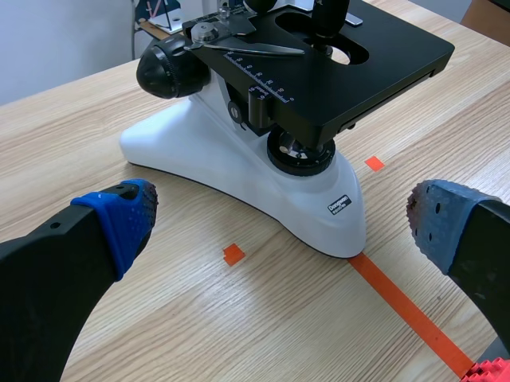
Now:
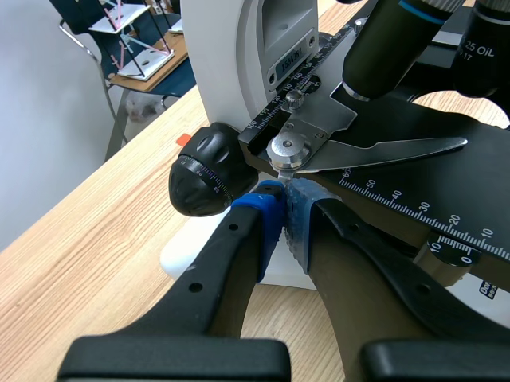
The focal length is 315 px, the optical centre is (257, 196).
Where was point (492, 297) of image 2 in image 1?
[334, 213]
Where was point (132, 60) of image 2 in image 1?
[165, 13]
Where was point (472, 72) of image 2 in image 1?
[320, 19]
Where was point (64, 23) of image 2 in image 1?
out of view
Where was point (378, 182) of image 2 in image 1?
[244, 60]
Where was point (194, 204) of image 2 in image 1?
[149, 78]
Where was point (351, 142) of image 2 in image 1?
[243, 40]
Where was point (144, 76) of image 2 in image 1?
[170, 30]
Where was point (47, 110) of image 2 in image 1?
[73, 31]
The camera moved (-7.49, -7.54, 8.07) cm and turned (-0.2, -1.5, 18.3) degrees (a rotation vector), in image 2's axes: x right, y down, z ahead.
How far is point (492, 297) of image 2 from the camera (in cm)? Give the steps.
Match in image 1: (334, 213)
Lens distortion: small
Without the rotation = (334, 213) rotated by (0.2, 1.5, -18.3) degrees = (344, 186)
Shift in x = 344 - 492 = -148 px
Pixels from centre = 344 - 257 = 87 px
Depth = (focal length * move right - pixels from centre * move ahead) / shift = (315 * (-7.49) - 87 * 8.07) / (-148) = (-2359.35 - 702.09) / (-148) = -3061.44 / (-148) = 20.7 cm
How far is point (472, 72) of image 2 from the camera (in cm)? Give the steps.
Match in image 1: (320, 19)
Lens distortion: small
Without the rotation = (320, 19) rotated by (0.2, 1.5, -18.3) degrees = (269, 5)
Shift in x = 269 - 472 = -203 px
Pixels from centre = 269 - 257 = 12 px
Depth = (focal length * move right - pixels from centre * move ahead) / shift = (315 * (-7.49) - 12 * 8.07) / (-203) = (-2359.35 - 96.84) / (-203) = -2456.19 / (-203) = 12.1 cm
